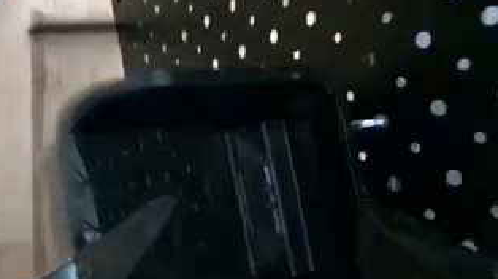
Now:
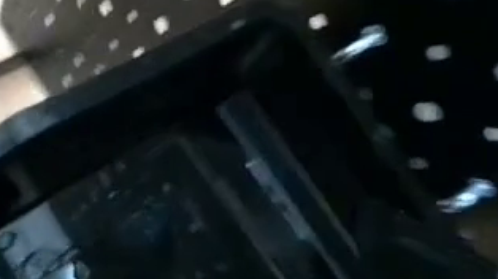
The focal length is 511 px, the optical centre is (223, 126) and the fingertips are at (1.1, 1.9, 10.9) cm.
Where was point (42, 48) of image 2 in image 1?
[138, 26]
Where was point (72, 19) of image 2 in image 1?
[175, 17]
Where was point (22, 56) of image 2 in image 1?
[117, 24]
